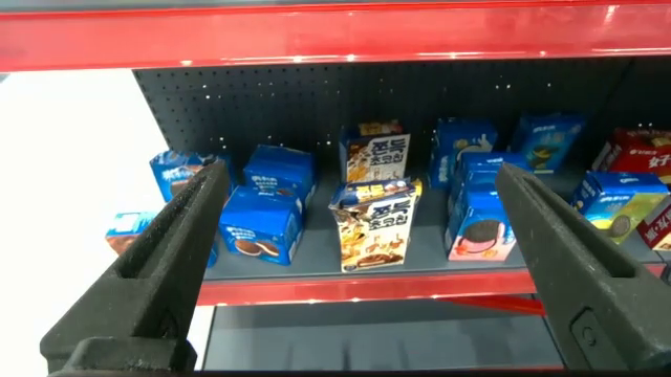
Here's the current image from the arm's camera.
Which is at less depth: pixel x=396, y=16 or pixel x=524, y=307?
A) pixel x=524, y=307
B) pixel x=396, y=16
=> B) pixel x=396, y=16
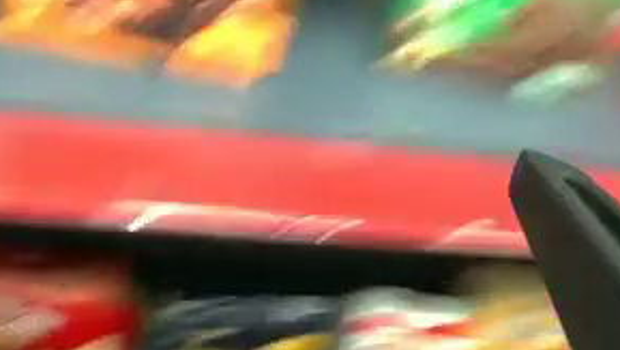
Which is at less depth: pixel x=179, y=267 or pixel x=335, y=18?
A) pixel x=335, y=18
B) pixel x=179, y=267
=> A) pixel x=335, y=18
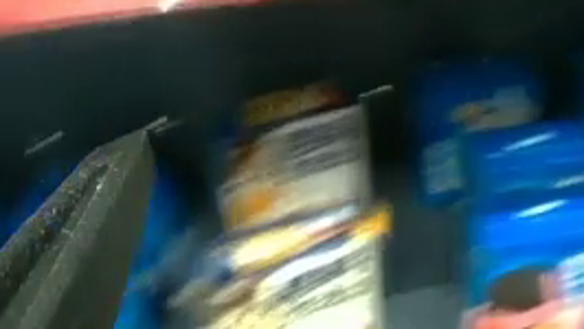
Which is at less depth: pixel x=569, y=231 or pixel x=337, y=62?
A) pixel x=569, y=231
B) pixel x=337, y=62
=> A) pixel x=569, y=231
